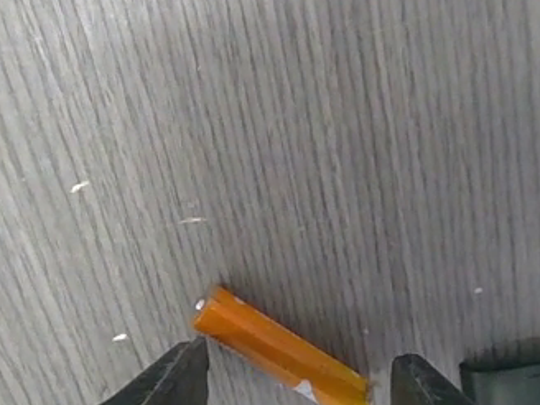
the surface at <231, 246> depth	148mm
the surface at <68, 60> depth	136mm
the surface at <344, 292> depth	151mm
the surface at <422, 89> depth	137mm
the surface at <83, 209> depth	145mm
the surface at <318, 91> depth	137mm
